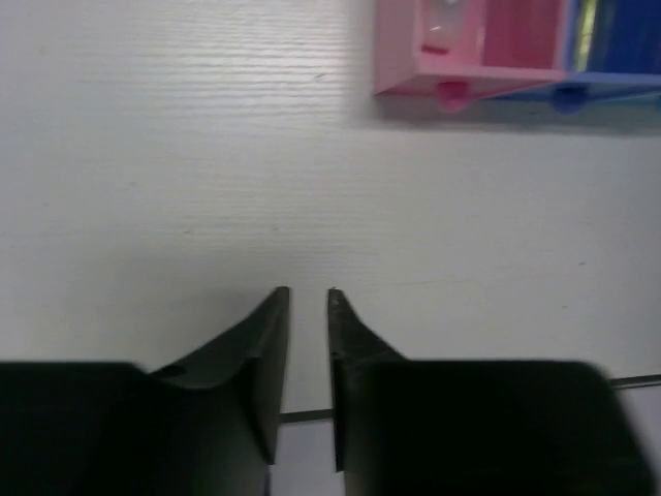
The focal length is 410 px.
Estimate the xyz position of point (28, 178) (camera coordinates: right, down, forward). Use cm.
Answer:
(-16.9, -4.2, 23.0)

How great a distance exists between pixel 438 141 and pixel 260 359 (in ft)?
0.730

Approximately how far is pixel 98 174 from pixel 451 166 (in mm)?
221

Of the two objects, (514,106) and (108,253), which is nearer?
(108,253)

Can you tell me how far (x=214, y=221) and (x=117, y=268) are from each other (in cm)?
6.6

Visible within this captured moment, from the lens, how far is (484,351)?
30.8 cm

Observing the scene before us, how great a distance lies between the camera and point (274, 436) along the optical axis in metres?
0.113

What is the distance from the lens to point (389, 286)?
28.3cm

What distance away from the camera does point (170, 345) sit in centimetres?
26.6

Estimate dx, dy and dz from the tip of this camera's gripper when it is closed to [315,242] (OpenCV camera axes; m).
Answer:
(0.001, -0.023, 0.118)

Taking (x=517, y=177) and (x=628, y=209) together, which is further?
(x=628, y=209)

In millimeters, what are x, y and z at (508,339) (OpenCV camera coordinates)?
(143, 67, 309)

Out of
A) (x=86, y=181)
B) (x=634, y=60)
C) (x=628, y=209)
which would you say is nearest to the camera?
(x=86, y=181)

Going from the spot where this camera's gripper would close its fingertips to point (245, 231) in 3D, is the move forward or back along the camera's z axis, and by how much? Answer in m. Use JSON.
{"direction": "forward", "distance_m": 0.108}

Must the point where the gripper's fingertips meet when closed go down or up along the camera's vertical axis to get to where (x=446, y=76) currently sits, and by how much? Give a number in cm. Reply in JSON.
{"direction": "up", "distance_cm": 9.9}

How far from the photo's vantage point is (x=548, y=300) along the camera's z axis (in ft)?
1.008

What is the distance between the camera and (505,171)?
278 millimetres

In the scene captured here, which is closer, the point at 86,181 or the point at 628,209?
the point at 86,181

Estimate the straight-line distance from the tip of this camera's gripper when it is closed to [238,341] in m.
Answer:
0.059

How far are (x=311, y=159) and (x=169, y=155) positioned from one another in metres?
0.085

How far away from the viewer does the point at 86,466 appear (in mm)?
31

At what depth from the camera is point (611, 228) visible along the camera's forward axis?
0.303 meters

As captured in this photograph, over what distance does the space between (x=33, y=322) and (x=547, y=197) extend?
352 millimetres

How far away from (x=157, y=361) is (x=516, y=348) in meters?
0.264

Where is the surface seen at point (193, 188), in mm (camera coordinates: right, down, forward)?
(-79, -39, 247)

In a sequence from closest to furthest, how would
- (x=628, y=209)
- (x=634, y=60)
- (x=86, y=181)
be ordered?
(x=86, y=181) → (x=634, y=60) → (x=628, y=209)

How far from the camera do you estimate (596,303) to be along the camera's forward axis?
31.6 cm
